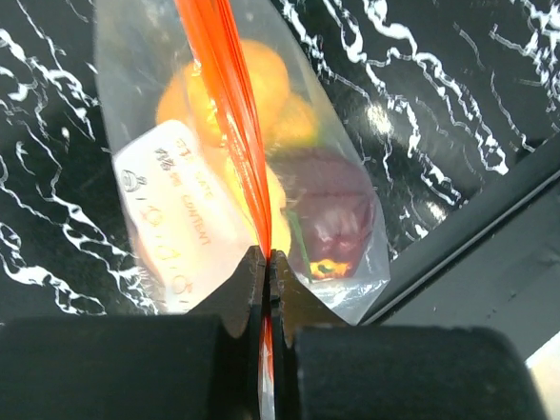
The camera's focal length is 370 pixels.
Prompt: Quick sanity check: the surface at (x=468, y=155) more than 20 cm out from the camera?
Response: yes

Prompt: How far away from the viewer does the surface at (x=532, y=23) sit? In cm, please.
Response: 37 cm

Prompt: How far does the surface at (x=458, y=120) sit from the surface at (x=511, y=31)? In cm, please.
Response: 11 cm

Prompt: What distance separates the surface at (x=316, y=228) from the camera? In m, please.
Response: 0.21 m

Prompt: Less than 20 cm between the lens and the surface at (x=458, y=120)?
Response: no

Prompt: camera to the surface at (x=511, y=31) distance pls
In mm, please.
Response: 369 mm

